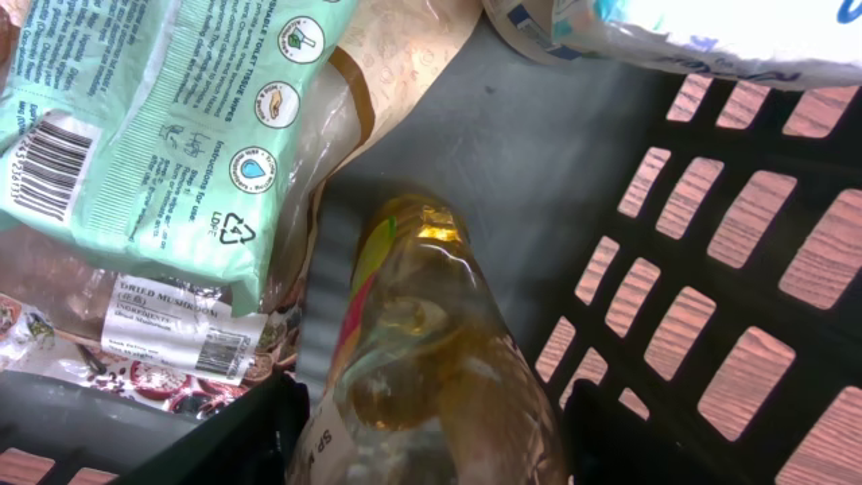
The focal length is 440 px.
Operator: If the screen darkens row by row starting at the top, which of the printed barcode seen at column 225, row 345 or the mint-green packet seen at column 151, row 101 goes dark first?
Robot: the mint-green packet
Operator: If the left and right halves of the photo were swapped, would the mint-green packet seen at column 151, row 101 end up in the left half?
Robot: no
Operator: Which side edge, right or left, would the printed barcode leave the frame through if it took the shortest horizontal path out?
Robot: left
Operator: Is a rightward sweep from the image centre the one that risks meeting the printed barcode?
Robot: no
